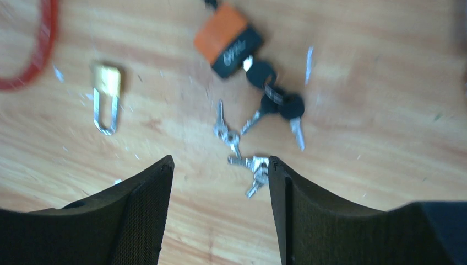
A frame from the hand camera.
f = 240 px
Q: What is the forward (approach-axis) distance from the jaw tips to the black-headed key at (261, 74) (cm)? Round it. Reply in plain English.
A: Depth-wise, along the approach, the black-headed key at (261, 74) lies in front of the fingers by 7 cm.
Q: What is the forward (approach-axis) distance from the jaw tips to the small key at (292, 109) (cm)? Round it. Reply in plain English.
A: Depth-wise, along the approach, the small key at (292, 109) lies in front of the fingers by 6 cm.
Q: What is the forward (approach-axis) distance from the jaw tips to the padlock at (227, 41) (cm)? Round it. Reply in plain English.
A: Depth-wise, along the approach, the padlock at (227, 41) lies in front of the fingers by 9 cm.
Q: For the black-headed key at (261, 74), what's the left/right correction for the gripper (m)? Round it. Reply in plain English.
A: Laterally, the black-headed key at (261, 74) lies away from the gripper tips by 0.03 m right.
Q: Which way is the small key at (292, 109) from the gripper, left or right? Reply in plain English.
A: For alignment with the small key at (292, 109), the direction of travel is right.
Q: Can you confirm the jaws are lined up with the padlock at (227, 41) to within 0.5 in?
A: Nope
